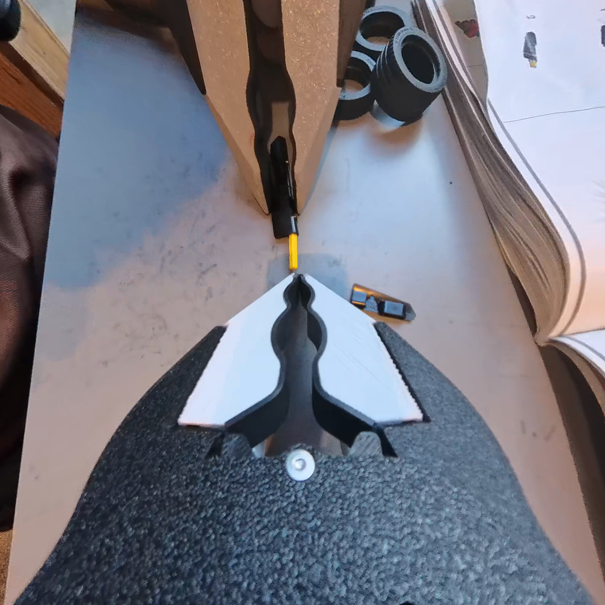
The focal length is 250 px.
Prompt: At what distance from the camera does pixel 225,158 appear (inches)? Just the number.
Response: 6.9

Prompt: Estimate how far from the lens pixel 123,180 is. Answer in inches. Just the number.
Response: 6.9

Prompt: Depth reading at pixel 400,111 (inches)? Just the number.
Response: 6.4

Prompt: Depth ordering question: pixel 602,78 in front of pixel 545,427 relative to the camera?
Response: no

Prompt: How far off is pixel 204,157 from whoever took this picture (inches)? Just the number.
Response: 6.9

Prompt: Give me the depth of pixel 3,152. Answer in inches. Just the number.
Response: 6.4

